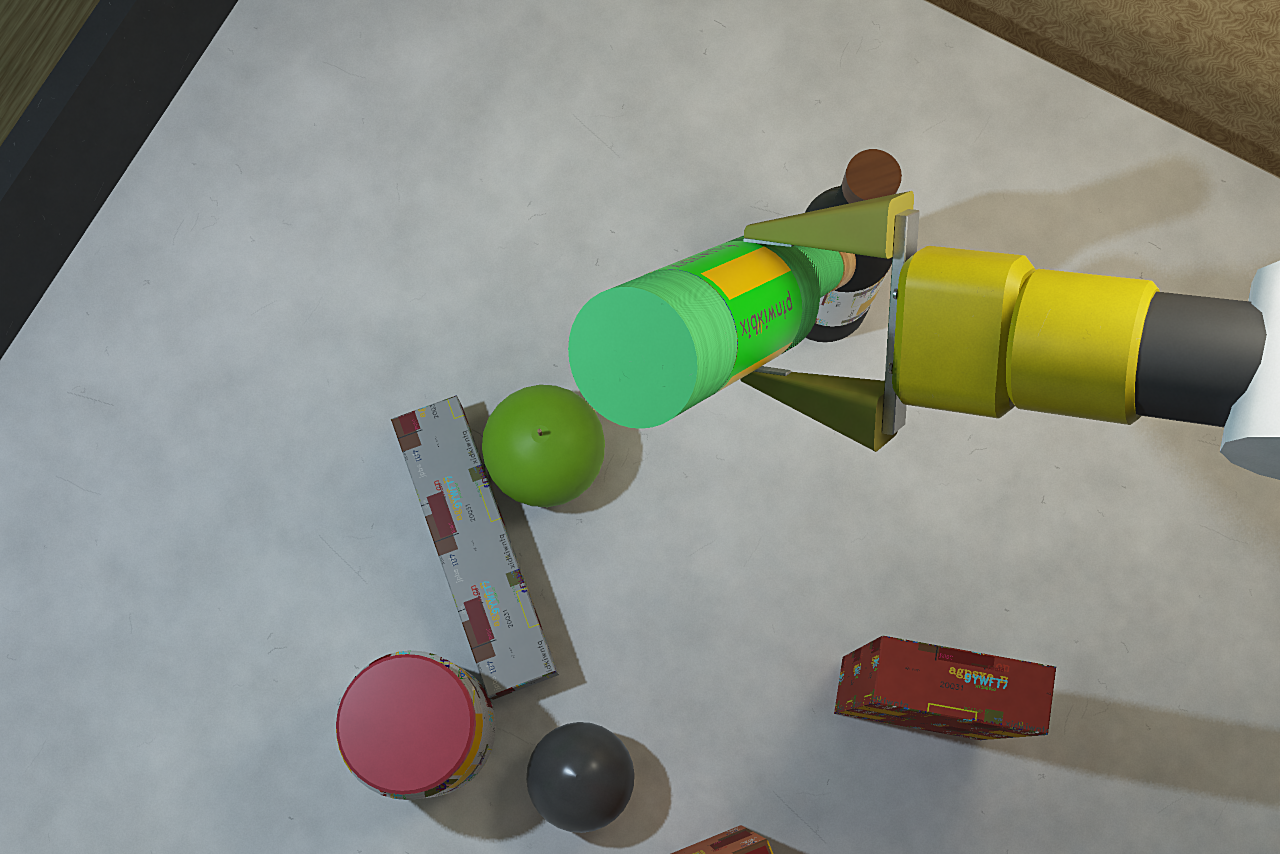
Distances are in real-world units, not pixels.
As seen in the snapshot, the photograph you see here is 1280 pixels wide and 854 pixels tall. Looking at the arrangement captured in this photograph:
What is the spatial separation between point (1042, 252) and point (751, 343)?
18.19 inches

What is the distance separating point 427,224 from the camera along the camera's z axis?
108.4 cm

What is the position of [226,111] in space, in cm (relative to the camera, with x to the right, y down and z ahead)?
(-28.8, -22.0, 110.1)

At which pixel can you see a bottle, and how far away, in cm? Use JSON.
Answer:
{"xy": [697, 326], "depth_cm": 64.2}

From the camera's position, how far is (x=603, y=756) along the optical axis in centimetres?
94.9

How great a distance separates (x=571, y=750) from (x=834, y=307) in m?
0.316

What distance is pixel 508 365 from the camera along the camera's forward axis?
106.3 cm

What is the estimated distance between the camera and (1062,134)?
3.604 feet

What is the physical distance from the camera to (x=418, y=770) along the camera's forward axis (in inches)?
35.36

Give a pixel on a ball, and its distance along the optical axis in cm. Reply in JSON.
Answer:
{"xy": [580, 777], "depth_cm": 94.1}

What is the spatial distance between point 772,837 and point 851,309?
337mm

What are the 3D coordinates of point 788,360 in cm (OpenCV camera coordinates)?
(10.0, -4.5, 106.4)

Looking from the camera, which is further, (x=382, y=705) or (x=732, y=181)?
(x=732, y=181)

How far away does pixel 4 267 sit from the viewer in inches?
39.73

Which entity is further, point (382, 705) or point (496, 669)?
point (496, 669)

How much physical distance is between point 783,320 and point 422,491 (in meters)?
0.365

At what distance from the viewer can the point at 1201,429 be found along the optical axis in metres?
1.054

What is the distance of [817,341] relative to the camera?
1.066 m

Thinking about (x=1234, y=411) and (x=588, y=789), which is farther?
(x=588, y=789)
